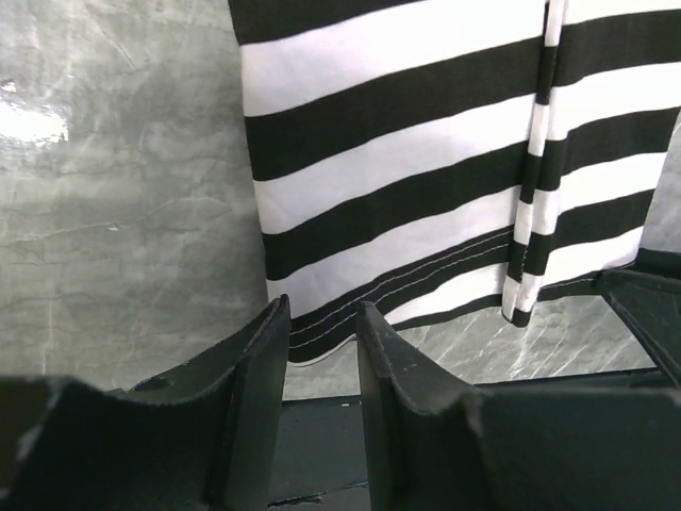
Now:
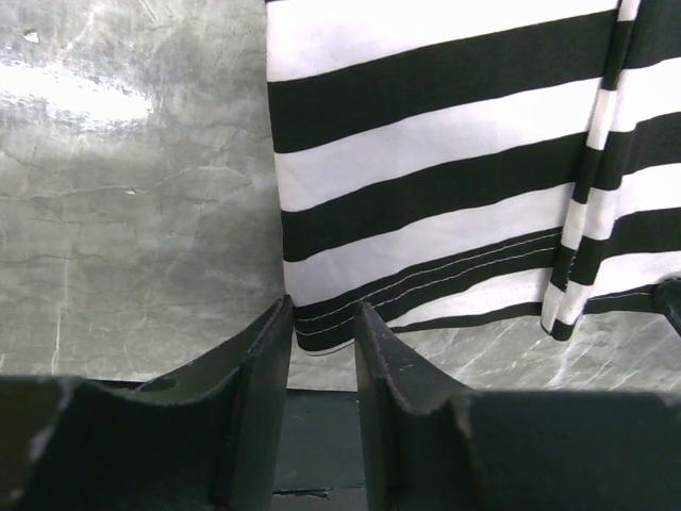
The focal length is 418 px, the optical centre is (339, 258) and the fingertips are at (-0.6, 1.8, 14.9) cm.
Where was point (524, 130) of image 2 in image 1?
[474, 143]
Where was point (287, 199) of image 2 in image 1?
[269, 223]
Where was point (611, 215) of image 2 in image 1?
[554, 212]
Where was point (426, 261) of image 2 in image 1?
[397, 267]
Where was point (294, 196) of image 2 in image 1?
[275, 219]
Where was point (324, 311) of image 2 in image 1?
[308, 323]
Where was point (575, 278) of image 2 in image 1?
[528, 270]
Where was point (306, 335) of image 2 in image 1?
[293, 348]
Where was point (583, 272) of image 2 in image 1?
[535, 263]
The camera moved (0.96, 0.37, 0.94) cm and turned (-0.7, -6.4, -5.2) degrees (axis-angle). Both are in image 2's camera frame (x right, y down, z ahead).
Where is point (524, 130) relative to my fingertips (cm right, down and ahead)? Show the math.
Same point in image 1: (474, 143)
Lens distortion: small
Without the rotation = (474, 143) rotated by (0.7, 6.4, 5.2) degrees = (539, 148)
Parallax in y = 148 - 130 = 18 px
Pixels from centre = 148 - 258 = -110 px
Depth = (focal length * move down - pixels from centre * move ahead) / parallax = (418 * 0.37 - (-110) * 0.94) / 18 = (154.66 - (-103.4)) / 18 = 258.06 / 18 = 14.3 cm
Right of the camera = (x - centre x) * depth / focal length = (524 - 339) * 14.3 / 418 = 6.3 cm
Down from the camera = (y - centre y) * depth / focal length = (130 - 258) * 14.3 / 418 = -4.4 cm
Offset = (right, down, depth) - fingertips = (6.3, -4.4, 14.3) - (-0.6, 1.8, 14.9) = (6.9, -6.2, -0.6) cm
Between the fingers? no
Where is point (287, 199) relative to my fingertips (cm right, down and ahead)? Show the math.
Same point in image 1: (269, 223)
Lens distortion: small
Without the rotation = (269, 223) rotated by (0.7, 6.4, 5.2) degrees = (320, 214)
Parallax in x = 320 - 287 = 33 px
Pixels from centre = 320 - 339 = -19 px
Depth = (focal length * move right - pixels from centre * move ahead) / parallax = (418 * 0.96 - (-19) * 0.94) / 33 = (401.28 - (-17.86)) / 33 = 419.14 / 33 = 12.7 cm
Right of the camera = (x - centre x) * depth / focal length = (287 - 339) * 12.7 / 418 = -1.6 cm
Down from the camera = (y - centre y) * depth / focal length = (199 - 258) * 12.7 / 418 = -1.8 cm
Offset = (right, down, depth) - fingertips = (-1.6, -1.8, 12.7) - (-0.6, 1.8, 14.9) = (-1.0, -3.6, -2.2) cm
Between the fingers? no
